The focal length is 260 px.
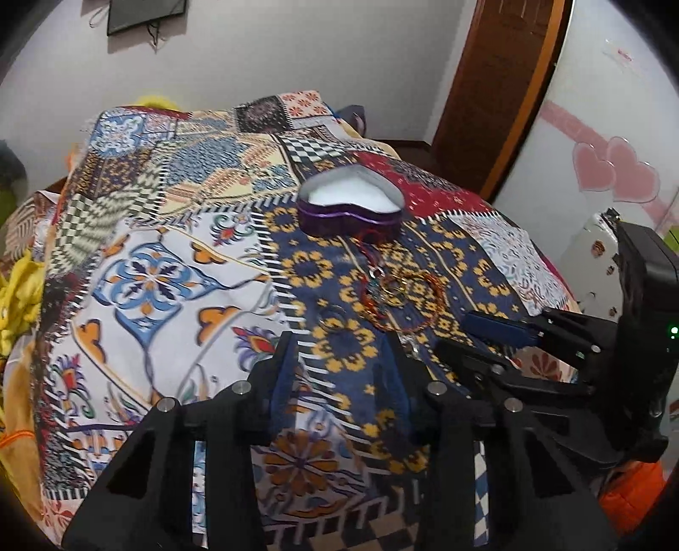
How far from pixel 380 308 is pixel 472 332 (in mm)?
76

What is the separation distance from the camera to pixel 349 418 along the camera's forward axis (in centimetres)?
12.5

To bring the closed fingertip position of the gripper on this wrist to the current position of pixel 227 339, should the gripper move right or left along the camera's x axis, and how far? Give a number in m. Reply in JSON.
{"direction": "left", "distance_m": 0.063}

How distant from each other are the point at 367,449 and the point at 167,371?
11.2cm

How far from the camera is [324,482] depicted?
90mm

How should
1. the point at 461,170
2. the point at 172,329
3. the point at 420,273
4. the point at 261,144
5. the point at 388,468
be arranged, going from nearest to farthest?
the point at 388,468 < the point at 172,329 < the point at 420,273 < the point at 261,144 < the point at 461,170

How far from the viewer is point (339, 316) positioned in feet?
0.59

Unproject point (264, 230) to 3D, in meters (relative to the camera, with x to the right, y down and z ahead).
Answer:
(-0.072, -0.041, 0.238)

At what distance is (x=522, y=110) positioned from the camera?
74.6 cm

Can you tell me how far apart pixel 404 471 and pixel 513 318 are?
161mm

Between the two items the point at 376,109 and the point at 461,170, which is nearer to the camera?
the point at 376,109

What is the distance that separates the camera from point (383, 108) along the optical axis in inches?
63.36

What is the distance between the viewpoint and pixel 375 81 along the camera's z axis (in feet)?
4.57

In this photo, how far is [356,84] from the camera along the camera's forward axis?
1356 millimetres

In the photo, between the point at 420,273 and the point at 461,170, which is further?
the point at 461,170

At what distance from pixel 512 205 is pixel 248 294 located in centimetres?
126.7

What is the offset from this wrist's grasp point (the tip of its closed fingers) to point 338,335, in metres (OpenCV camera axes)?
(-0.001, 0.007, 0.040)

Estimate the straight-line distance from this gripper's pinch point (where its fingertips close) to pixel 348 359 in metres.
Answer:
0.03

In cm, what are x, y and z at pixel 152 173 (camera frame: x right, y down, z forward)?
(-26.5, -14.1, 27.9)

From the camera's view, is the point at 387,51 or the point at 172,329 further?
the point at 387,51

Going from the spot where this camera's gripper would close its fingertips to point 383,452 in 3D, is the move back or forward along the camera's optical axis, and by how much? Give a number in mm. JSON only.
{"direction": "back", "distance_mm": 19}

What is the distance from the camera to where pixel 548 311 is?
147 millimetres

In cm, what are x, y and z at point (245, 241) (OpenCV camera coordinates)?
(-8.7, -3.0, 22.6)

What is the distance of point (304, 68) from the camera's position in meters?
1.13

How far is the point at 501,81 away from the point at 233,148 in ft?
6.32

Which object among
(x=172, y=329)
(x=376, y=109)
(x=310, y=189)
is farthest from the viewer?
(x=376, y=109)

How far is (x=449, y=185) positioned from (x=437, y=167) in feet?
5.94
